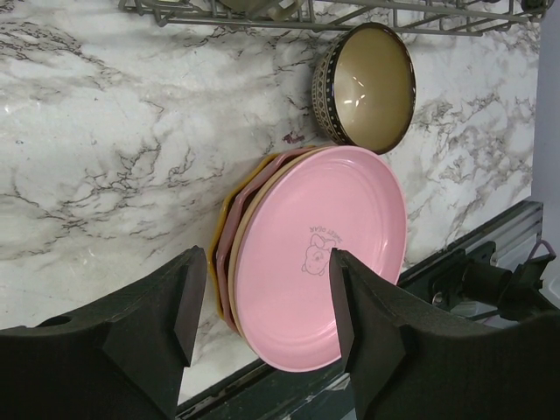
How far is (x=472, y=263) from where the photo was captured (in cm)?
55.7

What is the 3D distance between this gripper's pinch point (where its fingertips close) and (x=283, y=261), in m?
0.140

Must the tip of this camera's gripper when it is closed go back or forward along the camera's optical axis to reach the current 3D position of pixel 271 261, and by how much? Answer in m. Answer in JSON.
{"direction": "forward", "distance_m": 0.128}

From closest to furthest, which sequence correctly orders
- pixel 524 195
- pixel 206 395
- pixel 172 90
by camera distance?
pixel 172 90 → pixel 206 395 → pixel 524 195

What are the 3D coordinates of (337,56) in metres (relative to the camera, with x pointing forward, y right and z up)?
(0.272, 0.043, 0.126)

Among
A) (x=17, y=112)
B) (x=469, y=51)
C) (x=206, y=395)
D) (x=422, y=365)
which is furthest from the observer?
(x=469, y=51)

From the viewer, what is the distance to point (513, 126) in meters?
0.604

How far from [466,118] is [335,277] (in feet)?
1.581

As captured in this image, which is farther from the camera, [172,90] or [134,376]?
[172,90]

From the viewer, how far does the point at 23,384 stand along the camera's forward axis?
0.049 metres

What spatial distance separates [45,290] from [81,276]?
23 millimetres

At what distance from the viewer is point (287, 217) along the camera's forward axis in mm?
278

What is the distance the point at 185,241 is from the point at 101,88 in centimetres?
12.7

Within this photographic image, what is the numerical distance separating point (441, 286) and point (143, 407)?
1.725 ft

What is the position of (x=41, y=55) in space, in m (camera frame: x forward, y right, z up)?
(0.211, -0.150, 0.099)

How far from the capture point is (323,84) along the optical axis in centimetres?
28.1

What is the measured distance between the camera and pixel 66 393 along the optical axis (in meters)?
0.057

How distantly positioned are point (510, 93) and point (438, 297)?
371mm

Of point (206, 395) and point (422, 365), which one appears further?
point (206, 395)

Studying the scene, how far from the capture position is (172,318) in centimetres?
10.4

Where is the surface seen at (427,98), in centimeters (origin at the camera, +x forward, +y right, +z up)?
(44.6, 18.9, 15.2)

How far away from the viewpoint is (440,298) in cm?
52.7

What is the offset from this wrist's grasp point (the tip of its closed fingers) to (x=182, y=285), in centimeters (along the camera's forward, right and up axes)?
(-3.5, -2.7, -0.5)

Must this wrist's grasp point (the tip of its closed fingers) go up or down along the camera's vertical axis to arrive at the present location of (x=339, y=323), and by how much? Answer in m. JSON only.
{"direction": "down", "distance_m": 0.023}

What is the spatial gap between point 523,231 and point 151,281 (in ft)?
2.645

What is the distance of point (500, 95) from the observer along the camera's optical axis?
55.9 cm

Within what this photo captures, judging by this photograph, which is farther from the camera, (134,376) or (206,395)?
(206,395)
